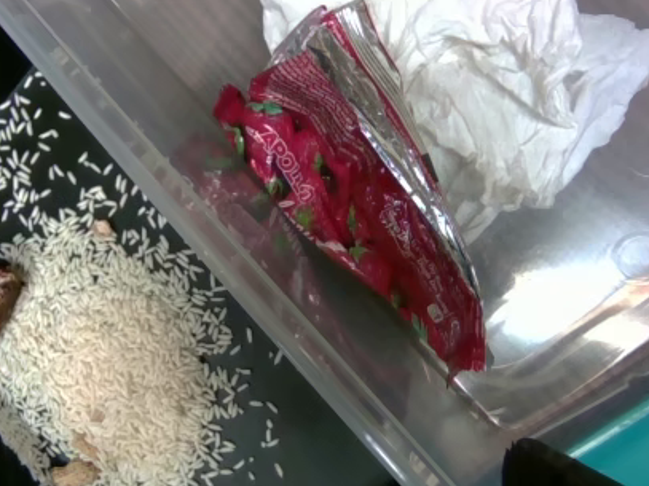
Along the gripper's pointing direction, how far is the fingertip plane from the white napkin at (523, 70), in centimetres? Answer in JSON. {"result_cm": 10.5}
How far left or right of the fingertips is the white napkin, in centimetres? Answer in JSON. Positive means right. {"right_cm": 8.5}
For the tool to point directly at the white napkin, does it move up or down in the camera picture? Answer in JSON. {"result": "up"}
